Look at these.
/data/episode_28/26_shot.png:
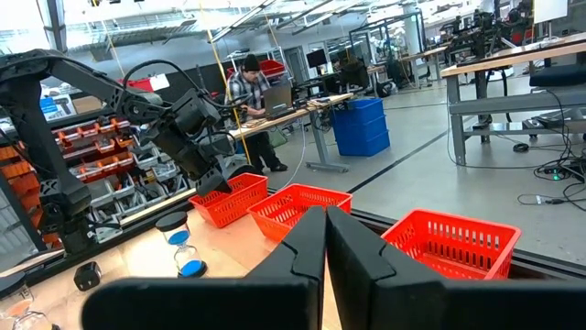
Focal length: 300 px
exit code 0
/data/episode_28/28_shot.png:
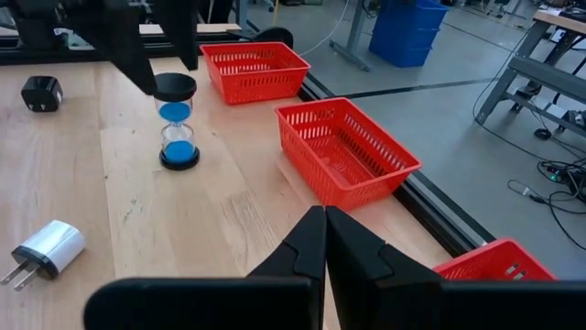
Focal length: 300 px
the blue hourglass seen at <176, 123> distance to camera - 0.3 m
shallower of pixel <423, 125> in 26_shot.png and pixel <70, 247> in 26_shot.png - pixel <70, 247> in 26_shot.png
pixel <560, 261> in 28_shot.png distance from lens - 1.3 m
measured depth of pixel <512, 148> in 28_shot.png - 2.0 m
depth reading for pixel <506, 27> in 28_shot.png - 4.4 m
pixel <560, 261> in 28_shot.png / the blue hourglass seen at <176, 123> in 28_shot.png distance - 1.8 m
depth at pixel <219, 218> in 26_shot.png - 0.6 m
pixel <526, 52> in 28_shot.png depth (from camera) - 1.9 m
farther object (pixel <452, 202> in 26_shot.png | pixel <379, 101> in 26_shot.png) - pixel <379, 101> in 26_shot.png
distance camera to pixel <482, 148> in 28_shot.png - 2.0 m
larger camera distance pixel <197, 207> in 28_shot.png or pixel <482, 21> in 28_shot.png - pixel <482, 21> in 28_shot.png
